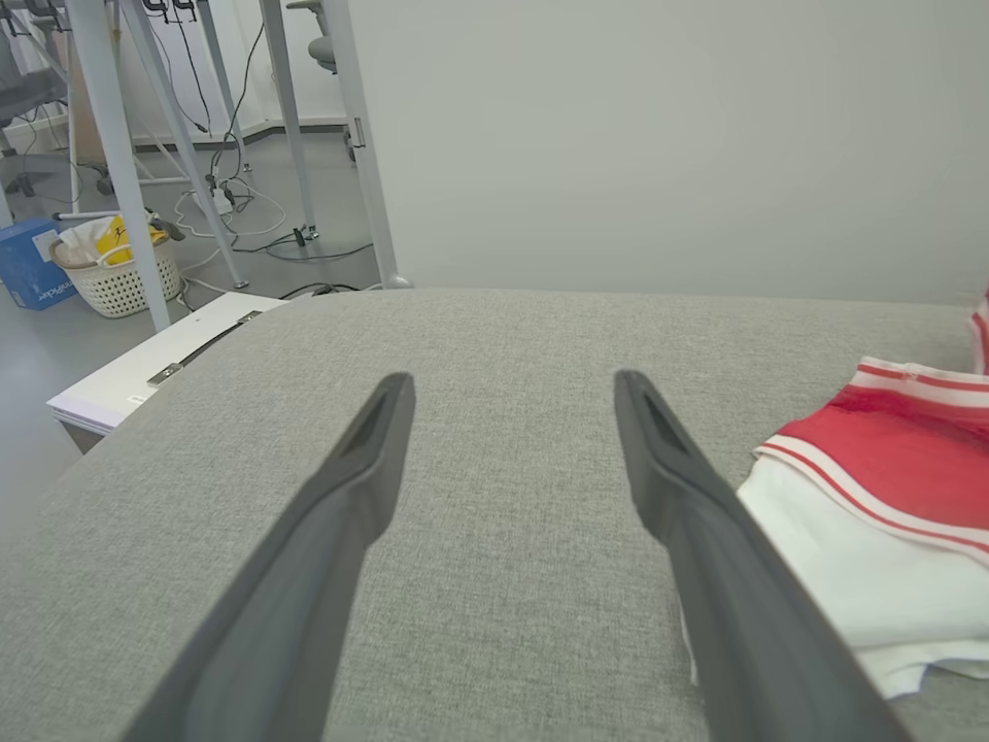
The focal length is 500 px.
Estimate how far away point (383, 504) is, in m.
0.08
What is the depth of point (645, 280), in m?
0.64
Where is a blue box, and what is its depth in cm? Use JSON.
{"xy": [38, 284], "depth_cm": 126.3}
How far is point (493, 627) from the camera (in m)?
0.19
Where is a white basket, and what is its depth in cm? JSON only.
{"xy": [107, 284], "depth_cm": 118.6}
